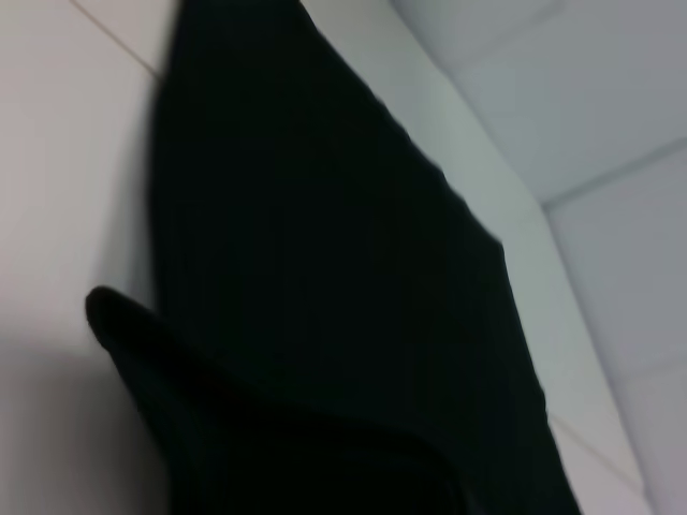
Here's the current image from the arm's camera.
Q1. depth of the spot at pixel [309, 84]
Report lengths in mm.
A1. ~526 millimetres

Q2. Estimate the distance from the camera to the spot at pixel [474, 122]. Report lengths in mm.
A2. ~1070 millimetres

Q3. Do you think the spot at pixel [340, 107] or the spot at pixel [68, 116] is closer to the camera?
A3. The spot at pixel [68, 116]

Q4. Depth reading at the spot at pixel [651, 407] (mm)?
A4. ~997 millimetres

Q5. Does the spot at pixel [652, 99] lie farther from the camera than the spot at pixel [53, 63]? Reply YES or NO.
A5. YES

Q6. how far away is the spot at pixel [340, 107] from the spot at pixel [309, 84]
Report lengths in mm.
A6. ~46 millimetres

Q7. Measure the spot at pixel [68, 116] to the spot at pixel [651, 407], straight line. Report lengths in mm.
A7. ~968 millimetres

